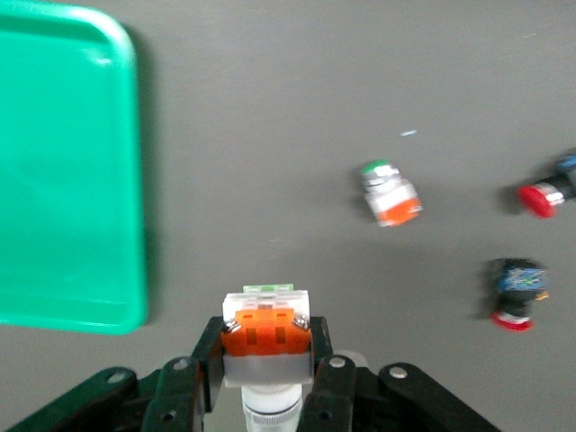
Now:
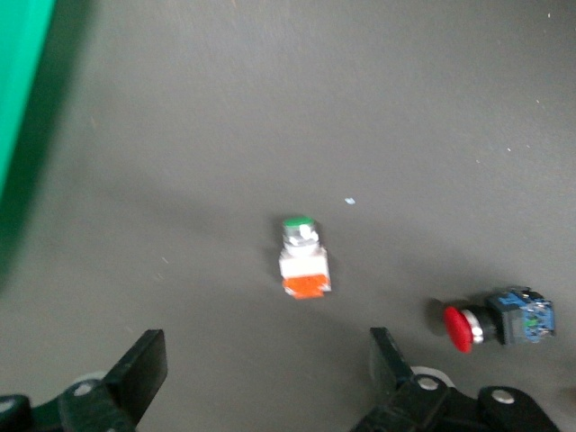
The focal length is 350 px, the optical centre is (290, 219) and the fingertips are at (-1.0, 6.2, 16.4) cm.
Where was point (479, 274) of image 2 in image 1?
[536, 151]
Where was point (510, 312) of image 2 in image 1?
[574, 171]
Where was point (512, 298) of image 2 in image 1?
[572, 159]
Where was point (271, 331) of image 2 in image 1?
[382, 263]
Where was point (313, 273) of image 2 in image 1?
[405, 199]
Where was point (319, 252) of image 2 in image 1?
[404, 181]
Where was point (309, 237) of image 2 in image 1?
[391, 173]
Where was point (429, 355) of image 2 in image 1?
[517, 233]
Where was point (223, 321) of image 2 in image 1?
[339, 270]
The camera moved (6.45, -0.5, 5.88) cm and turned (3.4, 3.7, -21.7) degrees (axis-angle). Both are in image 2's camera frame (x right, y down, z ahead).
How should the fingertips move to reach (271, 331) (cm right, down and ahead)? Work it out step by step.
Match in image 1: (382, 263)
Lens distortion: small
Without the rotation = (382, 263) rotated by (-3.4, -3.7, 21.7) degrees = (333, 310)
Parallax in x = 333 - 271 = 62 px
Pixels from centre = 333 - 290 = 43 px
Depth = (focal length * move right - pixels from centre * move ahead) / parallax = (350 * 6.45 - 43 * 5.88) / 62 = (2257.5 - 252.84) / 62 = 2004.66 / 62 = 32.3 cm
Right of the camera = (x - centre x) * depth / focal length = (271 - 290) * 32.3 / 350 = -1.8 cm
Down from the camera = (y - centre y) * depth / focal length = (331 - 219) * 32.3 / 350 = 10.3 cm
Offset = (right, down, depth) - fingertips = (-1.8, 10.3, 32.3) - (-1.0, 6.2, 16.4) = (-0.8, 4.1, 15.9) cm
Would the fingertips close on that exact spot? no
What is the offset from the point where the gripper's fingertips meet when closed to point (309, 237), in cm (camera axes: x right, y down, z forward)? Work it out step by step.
Match in image 1: (391, 173)
Lens distortion: small
Without the rotation = (391, 173) rotated by (-3.4, -3.7, 21.7) degrees = (373, 230)
Parallax in x = 373 - 309 = 64 px
Pixels from centre = 373 - 290 = 83 px
Depth = (focal length * move right - pixels from centre * move ahead) / parallax = (350 * 6.45 - 83 * 5.88) / 64 = (2257.5 - 488.04) / 64 = 1769.46 / 64 = 27.6 cm
Right of the camera = (x - centre x) * depth / focal length = (309 - 290) * 27.6 / 350 = 1.5 cm
Down from the camera = (y - centre y) * depth / focal length = (237 - 219) * 27.6 / 350 = 1.4 cm
Offset = (right, down, depth) - fingertips = (1.5, 1.4, 27.6) - (-1.0, 6.2, 16.4) = (2.5, -4.8, 11.2) cm
Would the fingertips close on that exact spot? no
